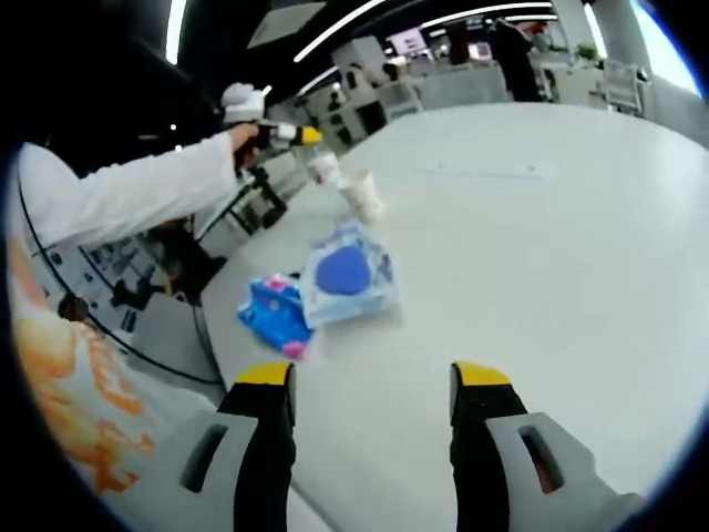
is the point at <489, 275> further away than 44 centimetres from cam
A: Yes
B: No
B
Along the viewing direction, how far away is the point at <267, 238>?
A: 637.4 centimetres
B: 61.7 centimetres
C: 292.7 centimetres
D: 134.4 centimetres
B
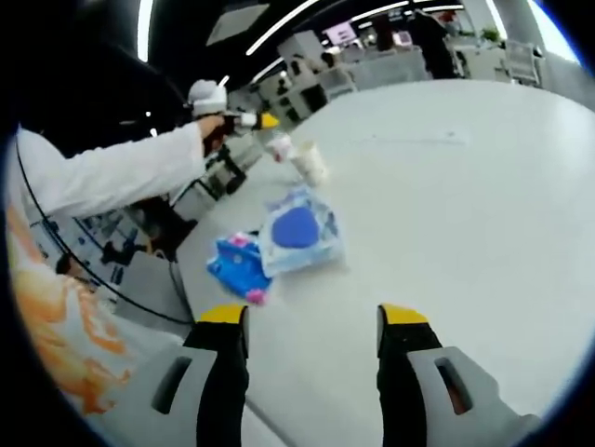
is the point at <259, 277> further away than 54 centimetres from cam
A: Yes
B: No
B
Along the viewing direction, how far away is the point at <158, 291>?
A: 17.3 centimetres
B: 35.6 centimetres
C: 73.5 centimetres
D: 151.7 centimetres
B
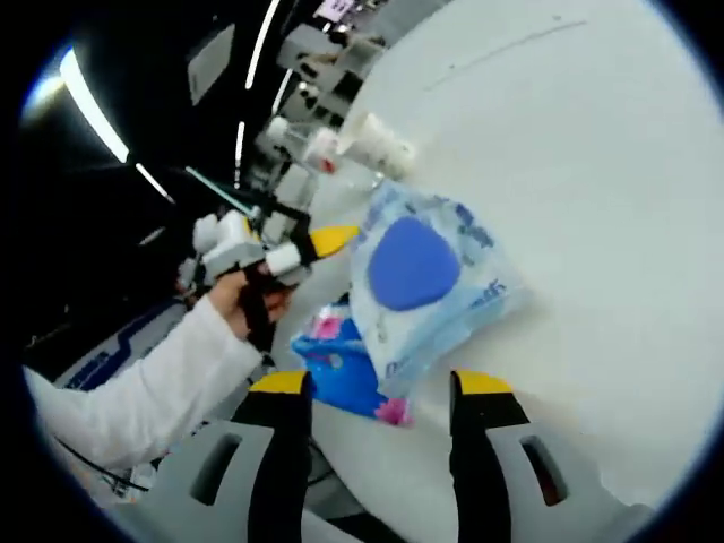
is the point at <259, 171> further away than 240 centimetres from cam
A: No
B: Yes
B
Along the viewing direction, how far away is the point at <380, 170>?
A: 116.6 centimetres
B: 56.9 centimetres
C: 27.8 centimetres
D: 13.6 centimetres
C
